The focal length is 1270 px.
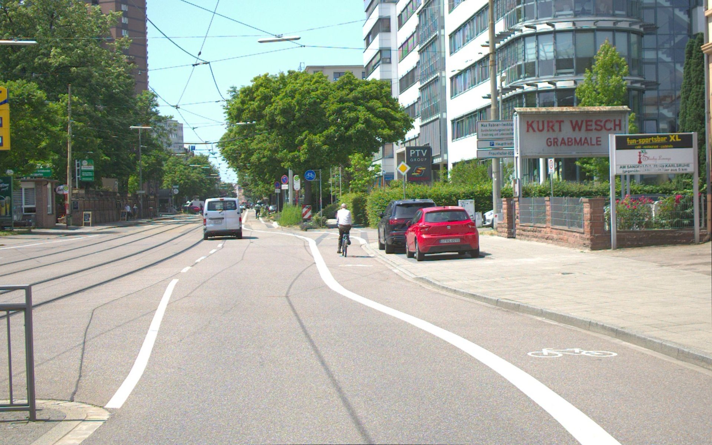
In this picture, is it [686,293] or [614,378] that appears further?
[686,293]

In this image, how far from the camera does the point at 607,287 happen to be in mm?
19703

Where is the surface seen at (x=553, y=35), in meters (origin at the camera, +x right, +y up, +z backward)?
(10.67, 9.71, -67.94)

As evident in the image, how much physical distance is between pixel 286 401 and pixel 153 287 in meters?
13.3

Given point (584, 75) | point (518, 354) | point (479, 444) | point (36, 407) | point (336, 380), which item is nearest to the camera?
point (479, 444)

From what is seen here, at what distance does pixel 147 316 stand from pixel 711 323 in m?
7.19

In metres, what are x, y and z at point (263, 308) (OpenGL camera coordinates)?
(-1.29, -1.28, -18.20)

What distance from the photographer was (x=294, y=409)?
916 centimetres

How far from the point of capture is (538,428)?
8.44m

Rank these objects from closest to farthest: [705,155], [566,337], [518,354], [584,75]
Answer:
1. [518,354]
2. [566,337]
3. [705,155]
4. [584,75]

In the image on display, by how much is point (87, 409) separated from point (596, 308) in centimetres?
936

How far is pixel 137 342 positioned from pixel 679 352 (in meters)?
5.68

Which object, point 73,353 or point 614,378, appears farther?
point 73,353

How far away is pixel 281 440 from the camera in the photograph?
7.96 meters

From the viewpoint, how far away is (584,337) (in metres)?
14.1

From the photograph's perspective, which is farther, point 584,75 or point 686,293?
point 584,75

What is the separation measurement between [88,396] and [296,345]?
3849mm

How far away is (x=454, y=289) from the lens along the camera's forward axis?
860 inches

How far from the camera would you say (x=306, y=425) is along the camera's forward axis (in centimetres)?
855

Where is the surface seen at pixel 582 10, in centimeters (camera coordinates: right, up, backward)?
(1209, 1089, -6702)

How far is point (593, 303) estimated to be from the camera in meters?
17.4

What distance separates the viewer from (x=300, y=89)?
73499 millimetres

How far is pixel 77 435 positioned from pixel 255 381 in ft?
8.57
